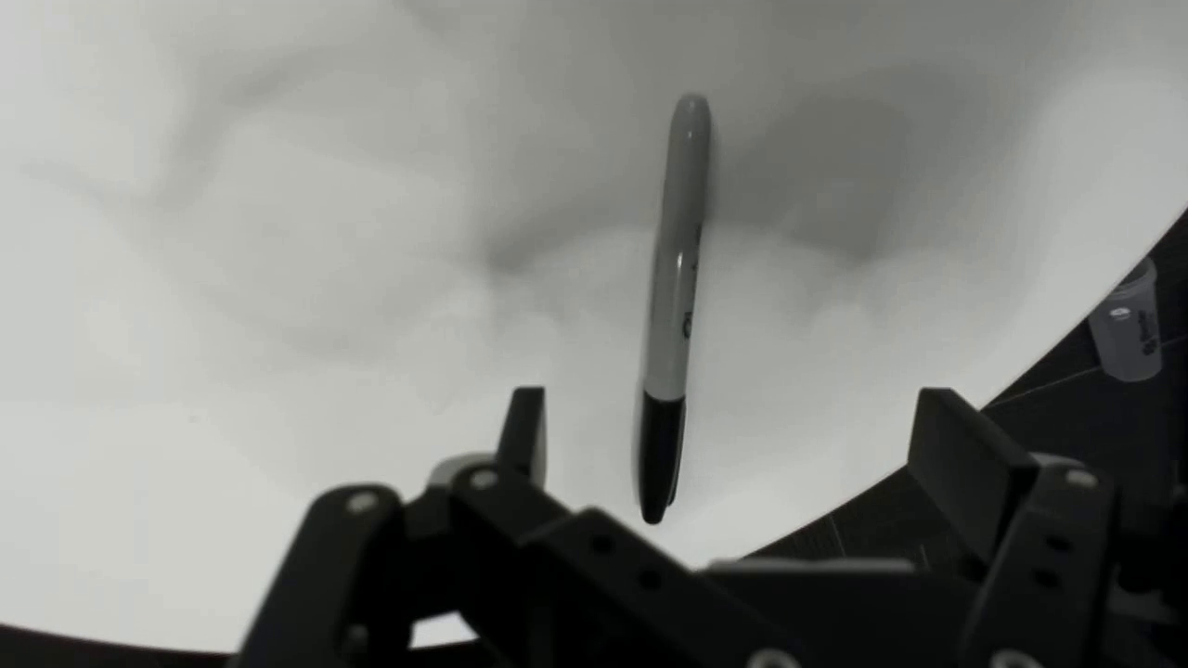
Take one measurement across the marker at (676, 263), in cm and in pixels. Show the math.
Real span: about 13.5 cm
Opposite edges: (650, 522), (693, 95)
Apparent span = sqrt((693 - 650)^2 + (522 - 95)^2) = 429 px
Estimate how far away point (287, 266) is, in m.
0.193
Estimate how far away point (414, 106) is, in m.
0.176
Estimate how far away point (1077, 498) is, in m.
0.109
